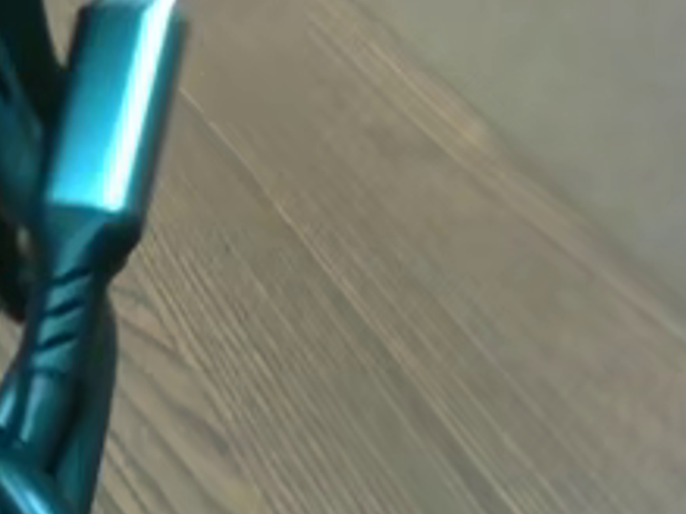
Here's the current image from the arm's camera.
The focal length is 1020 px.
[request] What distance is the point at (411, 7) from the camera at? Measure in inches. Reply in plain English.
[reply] The distance from the camera to the point at (411, 7) is 26.6 inches.
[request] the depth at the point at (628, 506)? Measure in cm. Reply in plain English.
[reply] The point at (628, 506) is at a depth of 42.5 centimeters.
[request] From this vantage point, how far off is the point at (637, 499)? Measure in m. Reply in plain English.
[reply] The distance from the camera to the point at (637, 499) is 0.429 meters.
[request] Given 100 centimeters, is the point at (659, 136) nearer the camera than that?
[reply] yes
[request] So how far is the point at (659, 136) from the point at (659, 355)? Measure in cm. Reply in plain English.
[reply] A string stretched from the point at (659, 136) to the point at (659, 355) would measure 11.1 centimeters.
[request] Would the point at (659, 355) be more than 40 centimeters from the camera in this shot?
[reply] yes
